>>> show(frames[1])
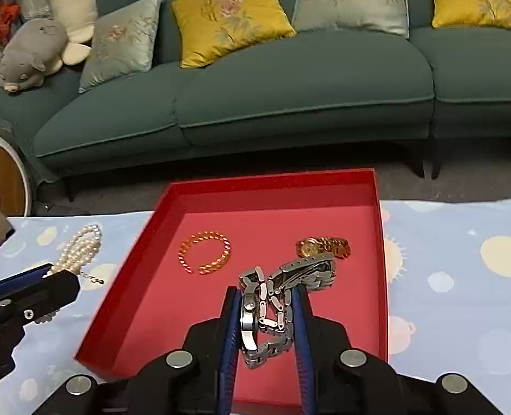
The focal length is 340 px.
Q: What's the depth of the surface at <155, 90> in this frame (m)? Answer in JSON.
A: {"estimate_m": 0.990}
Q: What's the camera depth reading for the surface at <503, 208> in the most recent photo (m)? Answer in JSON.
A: {"estimate_m": 0.295}
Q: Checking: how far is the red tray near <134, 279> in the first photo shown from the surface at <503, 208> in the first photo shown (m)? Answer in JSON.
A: {"estimate_m": 0.402}
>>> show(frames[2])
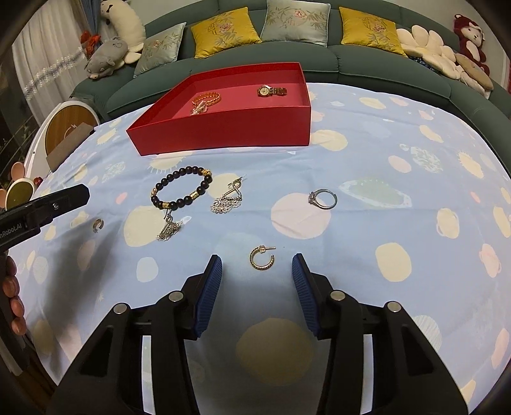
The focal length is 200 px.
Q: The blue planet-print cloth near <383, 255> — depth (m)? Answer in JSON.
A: {"estimate_m": 0.120}
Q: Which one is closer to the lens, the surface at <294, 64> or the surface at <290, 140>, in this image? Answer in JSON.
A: {"estimate": "surface at <290, 140>"}
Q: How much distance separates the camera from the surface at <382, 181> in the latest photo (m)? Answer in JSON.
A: {"estimate_m": 0.162}
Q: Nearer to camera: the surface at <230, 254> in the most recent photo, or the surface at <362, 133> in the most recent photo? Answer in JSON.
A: {"estimate": "surface at <230, 254> in the most recent photo"}
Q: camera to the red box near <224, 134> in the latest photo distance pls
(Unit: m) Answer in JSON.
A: {"estimate_m": 0.209}
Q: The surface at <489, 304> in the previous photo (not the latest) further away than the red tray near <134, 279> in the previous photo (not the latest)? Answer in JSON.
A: {"estimate": false}
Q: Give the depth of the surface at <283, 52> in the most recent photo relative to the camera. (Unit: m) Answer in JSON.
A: {"estimate_m": 0.693}
